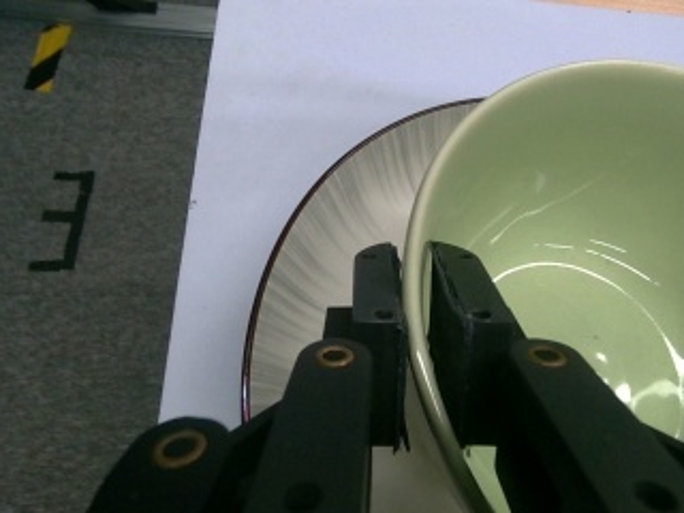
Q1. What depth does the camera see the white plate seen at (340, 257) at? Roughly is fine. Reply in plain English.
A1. Around 0.14 m.

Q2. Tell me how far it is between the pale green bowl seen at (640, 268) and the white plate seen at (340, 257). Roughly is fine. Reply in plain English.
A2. About 0.09 m.

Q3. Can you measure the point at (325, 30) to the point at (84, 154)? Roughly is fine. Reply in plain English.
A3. About 0.88 m apart.

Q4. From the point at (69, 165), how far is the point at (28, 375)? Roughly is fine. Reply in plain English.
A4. 0.40 m

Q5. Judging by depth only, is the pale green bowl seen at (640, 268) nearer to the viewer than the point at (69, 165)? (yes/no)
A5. yes

